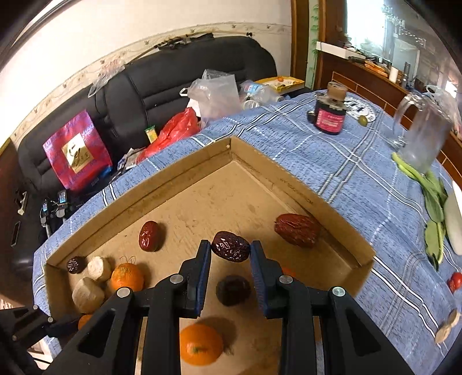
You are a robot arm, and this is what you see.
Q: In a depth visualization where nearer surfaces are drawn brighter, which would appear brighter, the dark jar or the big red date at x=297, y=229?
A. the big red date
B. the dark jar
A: A. the big red date
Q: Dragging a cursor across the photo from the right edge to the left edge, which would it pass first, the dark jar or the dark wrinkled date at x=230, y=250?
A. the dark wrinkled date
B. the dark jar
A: B. the dark jar
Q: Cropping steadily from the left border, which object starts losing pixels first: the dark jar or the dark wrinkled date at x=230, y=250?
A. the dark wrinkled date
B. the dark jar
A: A. the dark wrinkled date
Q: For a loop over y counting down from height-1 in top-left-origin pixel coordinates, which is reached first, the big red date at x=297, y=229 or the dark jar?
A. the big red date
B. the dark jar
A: A. the big red date
